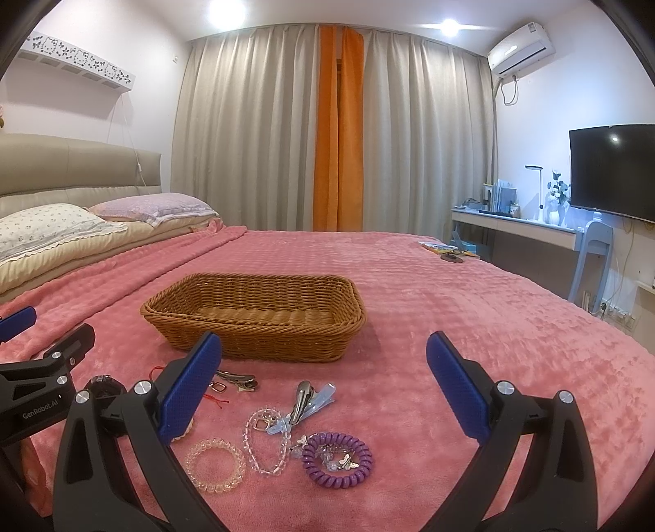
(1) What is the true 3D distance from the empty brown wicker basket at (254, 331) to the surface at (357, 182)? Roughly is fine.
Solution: approximately 2.0m
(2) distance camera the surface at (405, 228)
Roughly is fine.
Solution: approximately 2.1m
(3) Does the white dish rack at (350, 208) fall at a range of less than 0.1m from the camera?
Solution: I don't see any white dish rack in this image.
